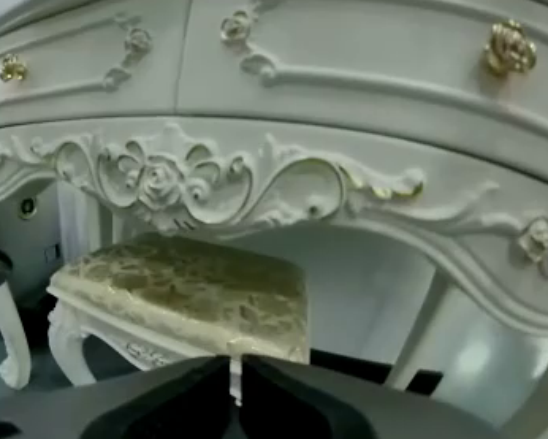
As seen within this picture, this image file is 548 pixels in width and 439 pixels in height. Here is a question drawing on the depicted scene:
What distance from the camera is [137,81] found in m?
0.154

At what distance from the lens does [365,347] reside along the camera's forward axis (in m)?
0.620

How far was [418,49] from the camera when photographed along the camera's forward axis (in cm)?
11.6

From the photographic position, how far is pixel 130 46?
0.146m

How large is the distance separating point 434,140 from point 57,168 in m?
0.293

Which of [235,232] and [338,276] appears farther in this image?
[338,276]

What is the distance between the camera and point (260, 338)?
0.704 feet

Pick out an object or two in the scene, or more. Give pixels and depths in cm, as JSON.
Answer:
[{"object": "stool", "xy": [187, 287], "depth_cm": 26.8}]

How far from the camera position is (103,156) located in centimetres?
16.2

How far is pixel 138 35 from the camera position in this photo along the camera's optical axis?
144mm

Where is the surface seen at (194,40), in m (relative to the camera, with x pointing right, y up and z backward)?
(-0.052, 0.129, -0.143)

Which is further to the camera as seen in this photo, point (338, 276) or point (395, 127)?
point (338, 276)

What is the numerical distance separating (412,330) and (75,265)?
2.337ft

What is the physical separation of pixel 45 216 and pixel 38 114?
0.571m

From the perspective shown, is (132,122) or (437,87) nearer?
(437,87)

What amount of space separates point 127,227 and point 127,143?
610mm

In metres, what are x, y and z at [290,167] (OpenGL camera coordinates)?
(0.010, 0.031, -0.144)

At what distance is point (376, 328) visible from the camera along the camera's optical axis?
1.976ft
